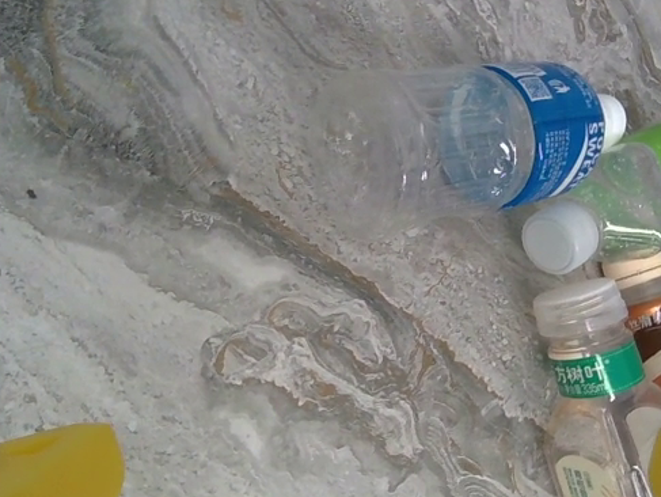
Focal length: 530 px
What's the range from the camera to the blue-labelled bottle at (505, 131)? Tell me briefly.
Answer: I'd estimate 7.8 inches.
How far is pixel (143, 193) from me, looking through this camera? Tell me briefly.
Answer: About 8.0 inches.
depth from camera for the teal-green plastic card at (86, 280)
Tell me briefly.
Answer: This image doesn't seem to have a teal-green plastic card in it.
